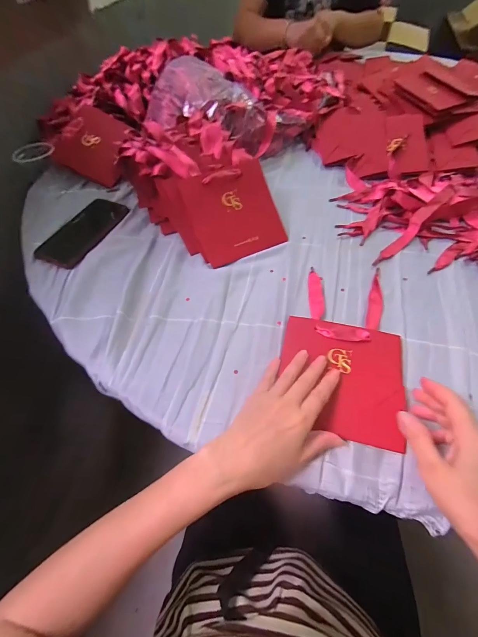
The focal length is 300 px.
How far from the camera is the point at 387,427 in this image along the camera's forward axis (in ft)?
1.005

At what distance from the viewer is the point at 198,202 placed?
0.451 meters

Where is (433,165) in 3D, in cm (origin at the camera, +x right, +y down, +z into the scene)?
(38.1, -30.0, 58.2)

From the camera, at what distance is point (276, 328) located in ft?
1.289

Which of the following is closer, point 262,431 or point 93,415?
point 262,431

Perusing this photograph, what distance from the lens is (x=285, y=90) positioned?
0.670m

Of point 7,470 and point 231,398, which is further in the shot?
point 7,470

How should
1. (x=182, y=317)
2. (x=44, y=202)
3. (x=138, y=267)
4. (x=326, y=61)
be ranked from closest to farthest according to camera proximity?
(x=182, y=317) → (x=138, y=267) → (x=44, y=202) → (x=326, y=61)

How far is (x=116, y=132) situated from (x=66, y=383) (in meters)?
0.642

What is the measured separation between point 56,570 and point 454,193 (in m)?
0.710

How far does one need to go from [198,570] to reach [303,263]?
44.6 cm

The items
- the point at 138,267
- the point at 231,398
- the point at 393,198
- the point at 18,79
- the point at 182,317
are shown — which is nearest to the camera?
the point at 231,398

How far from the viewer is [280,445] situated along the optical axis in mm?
267

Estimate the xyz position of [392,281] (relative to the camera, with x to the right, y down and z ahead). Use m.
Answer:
(0.223, -0.054, 0.431)

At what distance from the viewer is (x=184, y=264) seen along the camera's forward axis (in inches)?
18.39

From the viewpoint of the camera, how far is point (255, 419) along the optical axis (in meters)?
0.286

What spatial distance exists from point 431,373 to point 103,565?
14.85 inches

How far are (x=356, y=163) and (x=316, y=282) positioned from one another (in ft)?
1.058

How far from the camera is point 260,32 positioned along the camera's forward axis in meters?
0.898

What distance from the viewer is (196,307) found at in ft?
1.369

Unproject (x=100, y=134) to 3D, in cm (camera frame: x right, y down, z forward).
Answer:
(-28.6, -37.9, 61.2)

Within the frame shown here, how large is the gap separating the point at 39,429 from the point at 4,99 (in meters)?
0.768

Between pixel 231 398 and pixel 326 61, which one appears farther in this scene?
pixel 326 61
